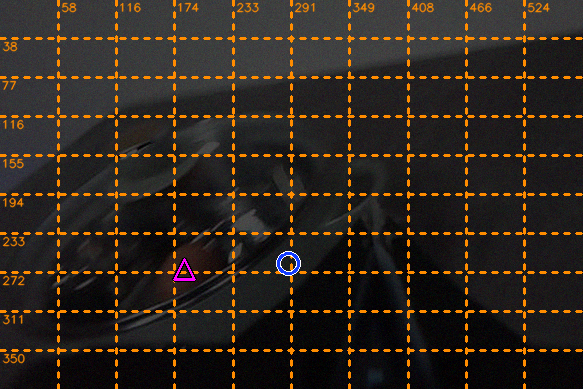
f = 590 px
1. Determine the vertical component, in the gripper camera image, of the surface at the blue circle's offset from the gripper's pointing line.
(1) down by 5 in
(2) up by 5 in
(1) down by 5 in
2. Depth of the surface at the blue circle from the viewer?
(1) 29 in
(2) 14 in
(2) 14 in
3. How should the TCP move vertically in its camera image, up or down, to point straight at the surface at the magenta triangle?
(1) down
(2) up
(1) down
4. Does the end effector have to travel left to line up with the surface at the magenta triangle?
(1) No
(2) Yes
(2) Yes
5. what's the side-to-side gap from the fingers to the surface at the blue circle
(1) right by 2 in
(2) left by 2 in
(2) left by 2 in
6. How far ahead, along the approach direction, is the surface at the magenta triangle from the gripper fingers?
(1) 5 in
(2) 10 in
(2) 10 in
